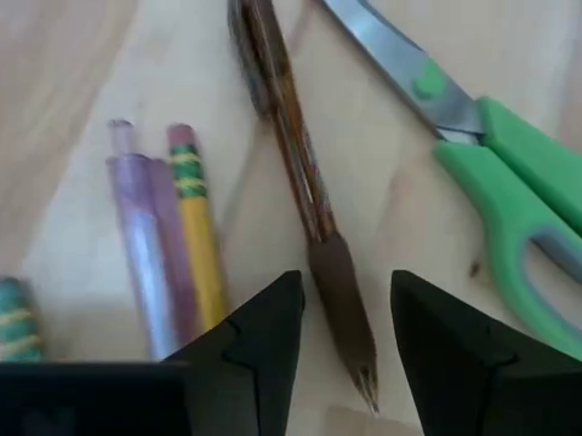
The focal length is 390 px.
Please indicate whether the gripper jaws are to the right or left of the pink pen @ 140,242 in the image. right
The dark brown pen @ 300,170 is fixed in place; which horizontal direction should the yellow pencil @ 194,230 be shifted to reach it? right
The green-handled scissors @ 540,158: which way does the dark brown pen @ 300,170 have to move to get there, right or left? right
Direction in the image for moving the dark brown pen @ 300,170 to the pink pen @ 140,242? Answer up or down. down
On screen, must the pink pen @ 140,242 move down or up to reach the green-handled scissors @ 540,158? up
